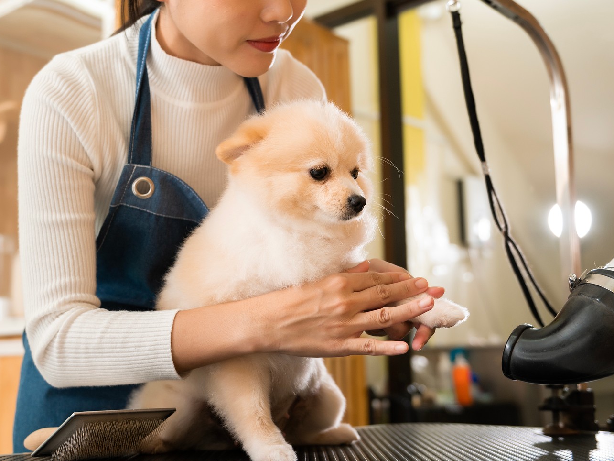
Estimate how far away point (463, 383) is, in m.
3.359
